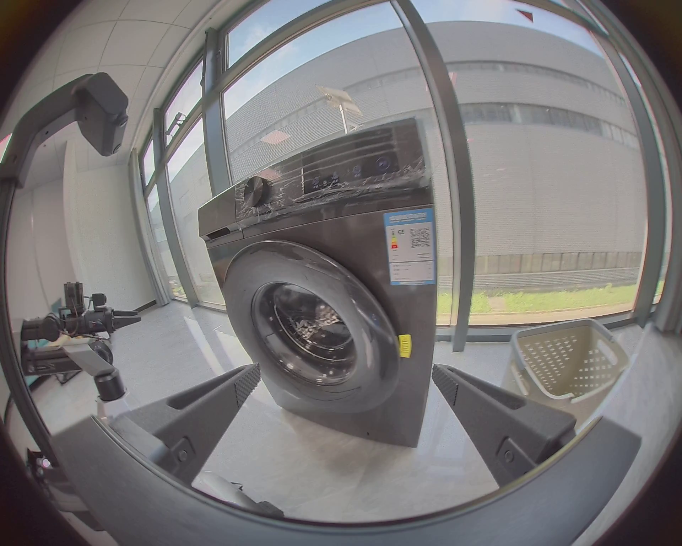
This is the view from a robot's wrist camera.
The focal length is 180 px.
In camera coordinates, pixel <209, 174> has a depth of 107.2 cm.
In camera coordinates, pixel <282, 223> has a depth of 31.5 cm.
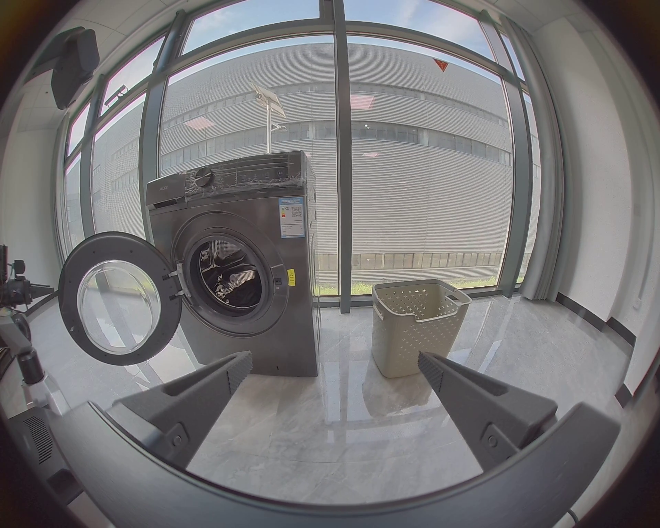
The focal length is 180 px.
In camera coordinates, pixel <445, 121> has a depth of 84.1 cm.
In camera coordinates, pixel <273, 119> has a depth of 89.1 cm.
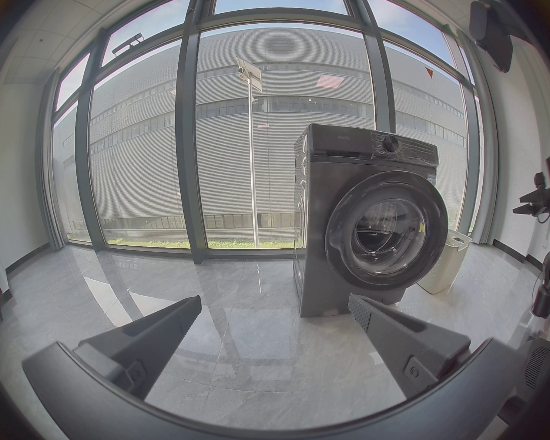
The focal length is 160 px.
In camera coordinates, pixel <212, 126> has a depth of 99.4 cm.
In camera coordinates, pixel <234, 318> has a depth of 69.6 cm.
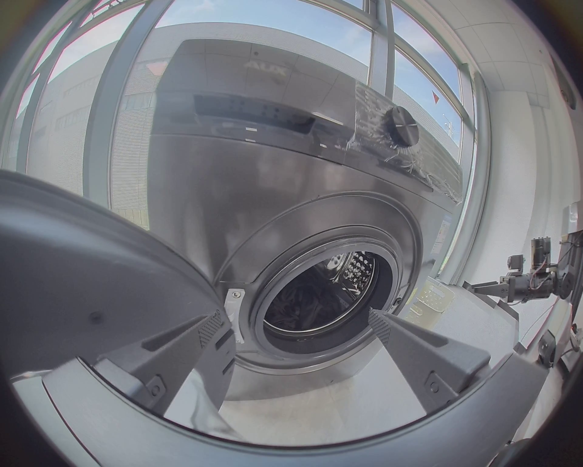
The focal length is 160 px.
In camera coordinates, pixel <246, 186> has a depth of 15.4 cm.
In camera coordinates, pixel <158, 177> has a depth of 12.6 cm.
